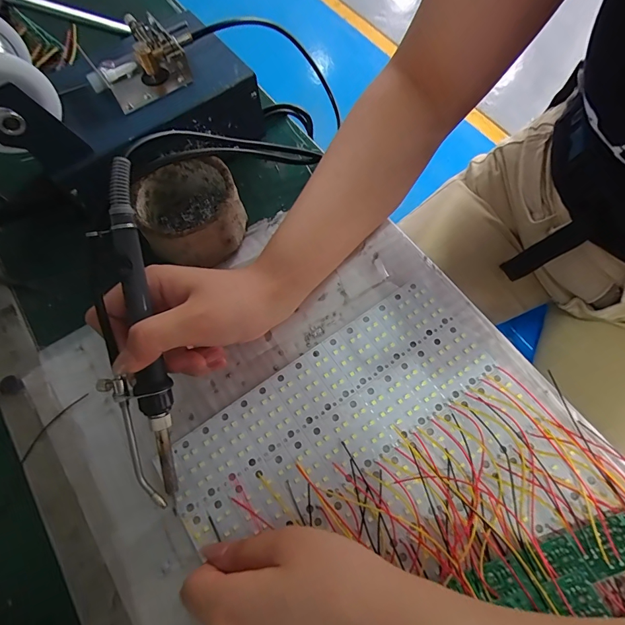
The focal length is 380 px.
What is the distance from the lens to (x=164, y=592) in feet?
0.76

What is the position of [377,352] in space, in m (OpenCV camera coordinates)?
(0.049, 0.030, 0.286)

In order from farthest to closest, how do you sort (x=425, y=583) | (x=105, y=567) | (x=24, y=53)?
(x=24, y=53), (x=105, y=567), (x=425, y=583)

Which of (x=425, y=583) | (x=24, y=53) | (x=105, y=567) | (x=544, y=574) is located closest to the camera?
(x=425, y=583)

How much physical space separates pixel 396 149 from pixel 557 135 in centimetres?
22.0

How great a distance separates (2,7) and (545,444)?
49.0 centimetres

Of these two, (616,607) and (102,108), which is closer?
(616,607)

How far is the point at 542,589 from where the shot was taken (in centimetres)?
20.7

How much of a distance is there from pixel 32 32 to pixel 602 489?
64.6cm

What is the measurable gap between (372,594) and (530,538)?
12.4cm

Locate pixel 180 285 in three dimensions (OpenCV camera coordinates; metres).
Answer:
(-0.081, -0.017, 0.230)

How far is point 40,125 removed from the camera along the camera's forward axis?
9.71 inches

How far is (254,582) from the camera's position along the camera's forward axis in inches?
7.14

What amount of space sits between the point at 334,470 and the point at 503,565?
0.11 meters

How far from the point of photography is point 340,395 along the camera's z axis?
0.28 m

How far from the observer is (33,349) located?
29.6 cm

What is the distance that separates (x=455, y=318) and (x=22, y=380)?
1.098 ft

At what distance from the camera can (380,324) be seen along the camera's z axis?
294 millimetres

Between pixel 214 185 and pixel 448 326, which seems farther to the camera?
pixel 214 185

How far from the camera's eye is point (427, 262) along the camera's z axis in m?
0.32

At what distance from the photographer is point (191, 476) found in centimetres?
25.7

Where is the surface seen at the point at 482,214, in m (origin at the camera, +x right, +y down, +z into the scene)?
(0.218, -0.126, 0.484)

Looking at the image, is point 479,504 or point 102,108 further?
point 102,108
